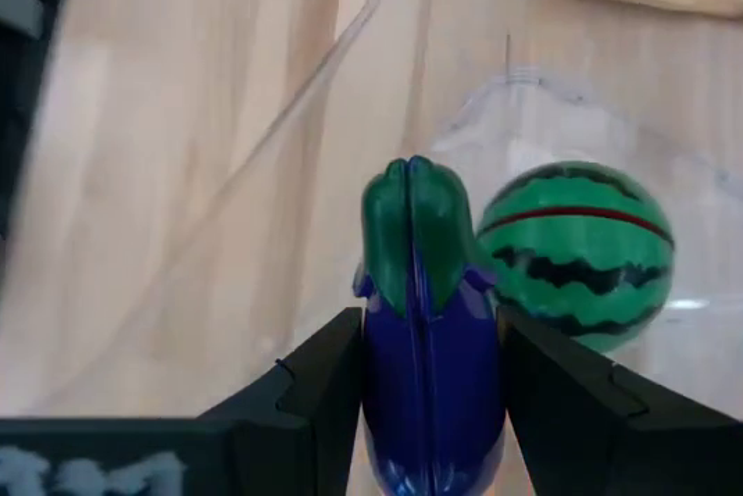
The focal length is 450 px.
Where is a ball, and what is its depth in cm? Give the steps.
Location: (575, 236)
Endpoints: (492, 201), (668, 292)
Size in the image = sqrt((668 - 492)**2 + (292 - 201)**2) = 198 px
Physical size ~ 5.6 cm
Depth = focal length * physical size / size in the image = 450 * 5.6 / 198 = 12.7 cm
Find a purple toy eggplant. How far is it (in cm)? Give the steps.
Location: (431, 400)
Endpoints: (364, 332), (494, 321)
Size in the image = sqrt((494 - 364)**2 + (332 - 321)**2) = 130 px
Physical size ~ 2.5 cm
Depth = focal length * physical size / size in the image = 450 * 2.5 / 130 = 8.7 cm
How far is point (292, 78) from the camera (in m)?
0.224
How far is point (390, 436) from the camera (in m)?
0.085
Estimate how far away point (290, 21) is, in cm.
23.0
